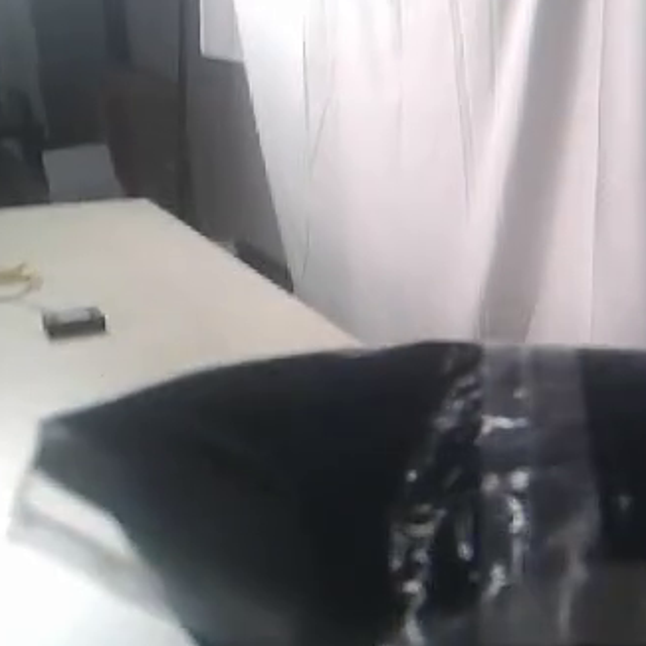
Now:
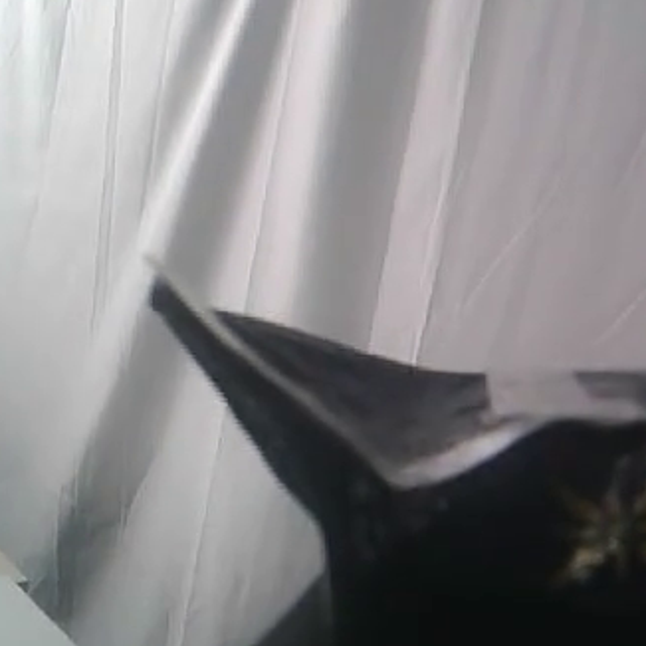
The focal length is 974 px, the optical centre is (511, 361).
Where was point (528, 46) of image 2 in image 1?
out of view
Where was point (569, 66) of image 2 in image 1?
out of view
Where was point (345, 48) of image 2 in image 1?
out of view
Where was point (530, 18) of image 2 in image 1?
out of view
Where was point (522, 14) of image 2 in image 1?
out of view
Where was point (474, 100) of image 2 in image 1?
out of view
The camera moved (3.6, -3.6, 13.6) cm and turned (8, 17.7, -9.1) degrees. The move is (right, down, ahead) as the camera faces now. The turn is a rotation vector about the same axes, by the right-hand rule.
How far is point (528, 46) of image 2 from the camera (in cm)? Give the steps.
Match in image 1: out of view, so can't triangulate
Estimated depth ≈ 66.0 cm
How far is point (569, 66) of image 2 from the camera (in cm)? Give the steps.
Match in image 1: out of view, so can't triangulate
Estimated depth ≈ 64.3 cm
